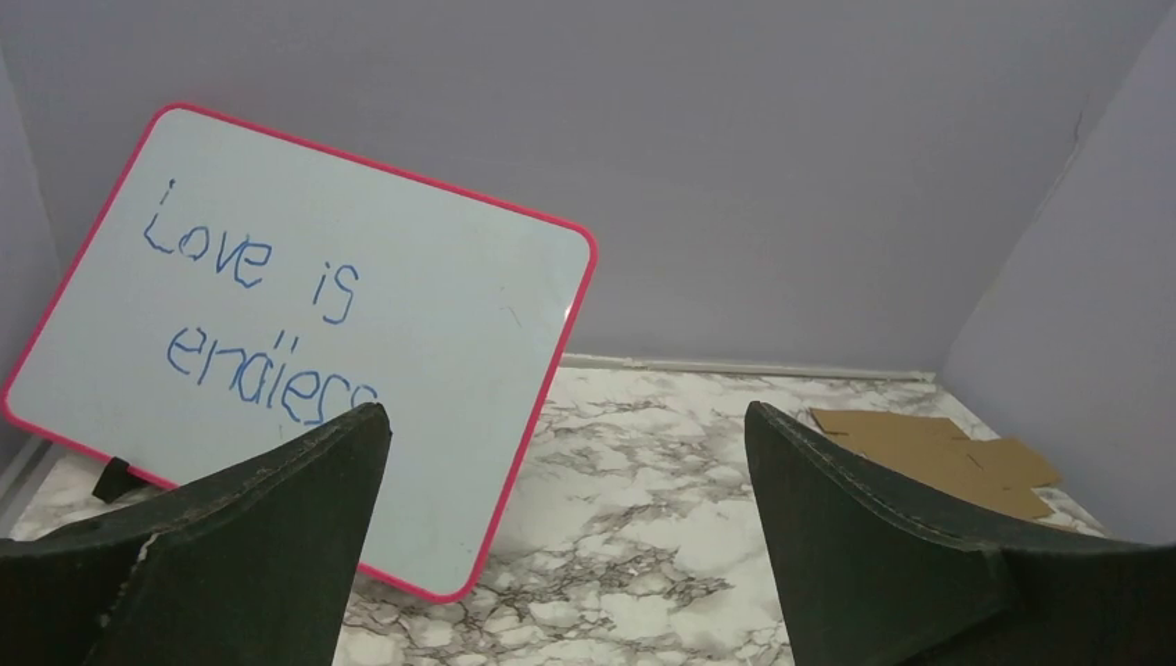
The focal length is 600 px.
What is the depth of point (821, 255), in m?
0.813
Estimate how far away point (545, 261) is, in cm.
46.8
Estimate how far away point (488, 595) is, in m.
0.468
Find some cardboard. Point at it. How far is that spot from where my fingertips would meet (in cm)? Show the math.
Where the fingertips would meet: pixel (564, 416), depth ≈ 14.9 cm
Cardboard: pixel (990, 472), depth ≈ 78.6 cm
Forward = object depth - fingertip depth = 78.6 - 14.9 = 63.7 cm
Right of the fingertips ≈ 53.2 cm
Down from the fingertips ≈ 15.5 cm
Total distance = √(forward² + right² + down²) = √(63.7² + 53.2² + 15.5²) = 84.4 cm
